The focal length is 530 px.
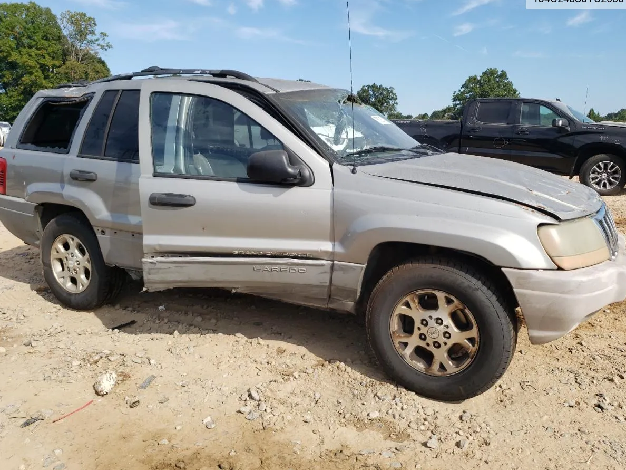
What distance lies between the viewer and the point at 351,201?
3212 millimetres

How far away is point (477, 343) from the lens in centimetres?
299

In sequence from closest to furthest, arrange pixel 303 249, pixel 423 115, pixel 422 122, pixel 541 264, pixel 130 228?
1. pixel 541 264
2. pixel 303 249
3. pixel 130 228
4. pixel 422 122
5. pixel 423 115

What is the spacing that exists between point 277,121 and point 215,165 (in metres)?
0.52

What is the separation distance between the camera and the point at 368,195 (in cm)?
317

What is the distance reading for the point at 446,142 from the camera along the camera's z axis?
36.3ft

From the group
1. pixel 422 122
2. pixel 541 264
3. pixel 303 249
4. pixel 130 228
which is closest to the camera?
pixel 541 264

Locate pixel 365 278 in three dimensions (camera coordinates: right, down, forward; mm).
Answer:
(328, 270, 3336)

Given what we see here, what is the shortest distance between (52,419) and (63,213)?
6.83 feet

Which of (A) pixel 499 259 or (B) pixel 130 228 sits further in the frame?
(B) pixel 130 228

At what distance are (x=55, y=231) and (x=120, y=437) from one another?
2.28 metres

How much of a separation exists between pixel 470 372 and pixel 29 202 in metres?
3.92

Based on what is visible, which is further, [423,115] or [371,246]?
[423,115]

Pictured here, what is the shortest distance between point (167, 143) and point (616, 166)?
29.8ft

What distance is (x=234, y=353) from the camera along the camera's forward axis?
12.4 feet

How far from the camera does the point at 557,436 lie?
2804mm

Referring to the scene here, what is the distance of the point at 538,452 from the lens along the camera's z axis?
2.69m

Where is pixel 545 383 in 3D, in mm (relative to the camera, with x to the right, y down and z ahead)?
(1429, 913, 3281)

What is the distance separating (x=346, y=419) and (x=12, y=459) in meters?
1.76

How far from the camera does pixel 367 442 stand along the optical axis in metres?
2.83

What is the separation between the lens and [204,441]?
2.86 m

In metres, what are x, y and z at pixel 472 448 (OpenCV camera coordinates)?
(0.82, 1.10, 2.75)

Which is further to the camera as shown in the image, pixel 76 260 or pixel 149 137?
pixel 76 260
